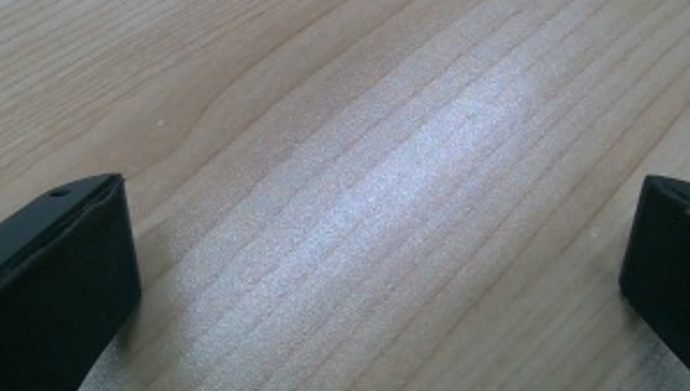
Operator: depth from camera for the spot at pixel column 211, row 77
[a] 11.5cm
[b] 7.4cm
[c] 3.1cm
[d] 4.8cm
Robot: [a] 11.5cm
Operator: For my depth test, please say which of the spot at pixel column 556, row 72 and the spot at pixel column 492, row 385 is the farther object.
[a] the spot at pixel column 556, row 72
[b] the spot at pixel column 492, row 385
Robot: [a] the spot at pixel column 556, row 72
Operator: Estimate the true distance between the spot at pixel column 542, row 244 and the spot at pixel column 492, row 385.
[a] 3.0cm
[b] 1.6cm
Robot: [a] 3.0cm
